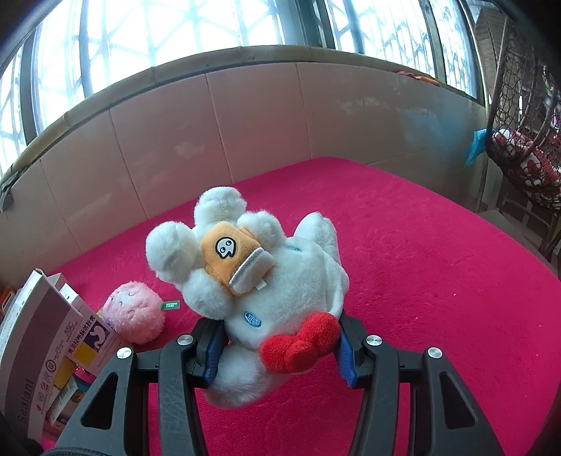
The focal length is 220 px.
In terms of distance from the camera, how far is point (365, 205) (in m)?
0.28

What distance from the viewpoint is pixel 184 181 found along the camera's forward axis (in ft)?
1.27

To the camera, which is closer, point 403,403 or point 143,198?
point 403,403

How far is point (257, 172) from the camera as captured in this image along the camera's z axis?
445 mm

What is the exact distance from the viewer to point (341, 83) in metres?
0.41

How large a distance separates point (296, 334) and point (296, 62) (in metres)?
0.51

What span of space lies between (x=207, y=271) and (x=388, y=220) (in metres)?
0.23

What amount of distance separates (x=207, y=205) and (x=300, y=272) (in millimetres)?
53

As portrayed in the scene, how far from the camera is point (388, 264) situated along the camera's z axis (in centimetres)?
18.8

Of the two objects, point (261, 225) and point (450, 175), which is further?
point (450, 175)

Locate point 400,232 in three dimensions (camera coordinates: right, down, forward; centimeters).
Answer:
(14.3, -1.1, 22.0)

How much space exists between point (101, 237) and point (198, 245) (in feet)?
1.42

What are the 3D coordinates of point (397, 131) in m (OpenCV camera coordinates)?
(0.387, -0.355, 0.548)

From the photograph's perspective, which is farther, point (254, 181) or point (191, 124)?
point (254, 181)

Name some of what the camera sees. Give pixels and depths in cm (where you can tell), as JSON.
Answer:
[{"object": "sealant box", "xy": [31, 333]}, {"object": "pink plush ball", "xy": [135, 312], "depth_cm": 14.2}, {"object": "white plush toy", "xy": [280, 280], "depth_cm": 8.6}]

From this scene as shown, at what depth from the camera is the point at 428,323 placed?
0.420ft

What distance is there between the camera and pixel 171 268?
0.08m

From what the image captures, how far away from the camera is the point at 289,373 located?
7.5 cm
